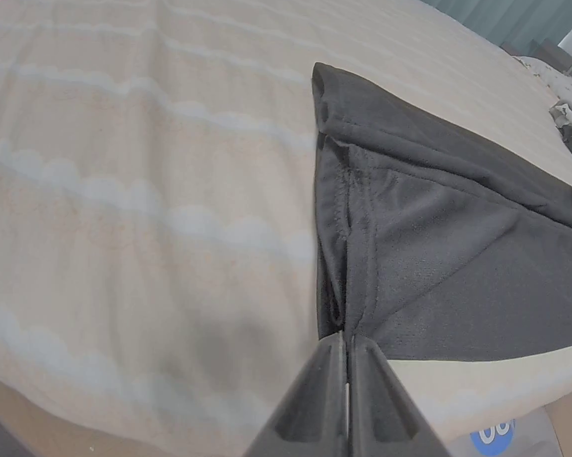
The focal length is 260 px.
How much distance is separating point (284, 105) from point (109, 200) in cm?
12.3

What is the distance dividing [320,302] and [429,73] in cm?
35.3

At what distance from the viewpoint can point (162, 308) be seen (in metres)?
0.101

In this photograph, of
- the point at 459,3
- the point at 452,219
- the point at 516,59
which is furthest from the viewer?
the point at 459,3

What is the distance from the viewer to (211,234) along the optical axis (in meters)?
0.119

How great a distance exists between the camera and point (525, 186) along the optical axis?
7.17 inches

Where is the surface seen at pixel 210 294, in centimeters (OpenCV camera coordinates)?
(-3.1, 2.7, 10.7)

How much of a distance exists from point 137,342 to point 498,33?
209.8 centimetres

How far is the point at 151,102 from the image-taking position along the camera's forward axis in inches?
5.74

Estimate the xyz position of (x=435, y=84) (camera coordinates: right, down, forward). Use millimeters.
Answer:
(190, -192, 270)

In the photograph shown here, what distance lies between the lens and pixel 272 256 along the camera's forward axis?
0.119 meters

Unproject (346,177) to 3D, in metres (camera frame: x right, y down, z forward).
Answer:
(0.034, -0.029, 0.142)

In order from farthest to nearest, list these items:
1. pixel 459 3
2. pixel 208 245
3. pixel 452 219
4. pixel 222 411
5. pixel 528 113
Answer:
pixel 459 3, pixel 528 113, pixel 452 219, pixel 208 245, pixel 222 411

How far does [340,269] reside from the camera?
0.115m

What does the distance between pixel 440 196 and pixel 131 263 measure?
0.575 feet

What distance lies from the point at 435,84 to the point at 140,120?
33.2 cm

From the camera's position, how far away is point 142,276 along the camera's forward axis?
0.104 meters

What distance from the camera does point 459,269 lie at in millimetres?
134

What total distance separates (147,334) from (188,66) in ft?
0.577

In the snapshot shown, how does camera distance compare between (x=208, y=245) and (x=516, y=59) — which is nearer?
(x=208, y=245)

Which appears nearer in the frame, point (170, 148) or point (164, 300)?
point (164, 300)

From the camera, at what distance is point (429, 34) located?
0.427 meters

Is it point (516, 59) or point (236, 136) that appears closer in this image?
point (236, 136)
